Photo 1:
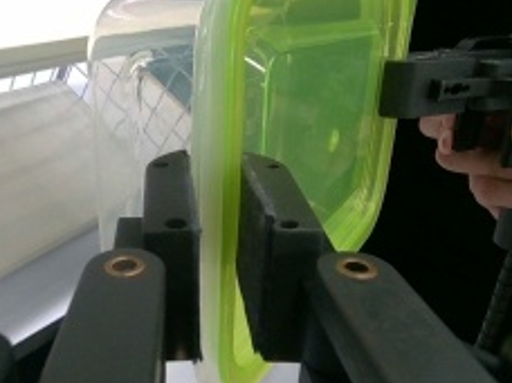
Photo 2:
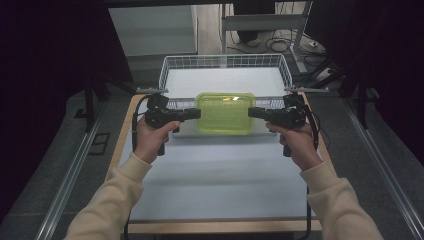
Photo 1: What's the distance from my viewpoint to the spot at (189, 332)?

8.4 cm.

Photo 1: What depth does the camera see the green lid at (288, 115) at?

19.9 cm.

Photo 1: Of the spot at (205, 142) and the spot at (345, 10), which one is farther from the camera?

The spot at (345, 10).

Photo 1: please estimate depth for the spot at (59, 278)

34.8 cm.

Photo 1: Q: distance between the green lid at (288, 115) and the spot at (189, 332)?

13.0 cm.

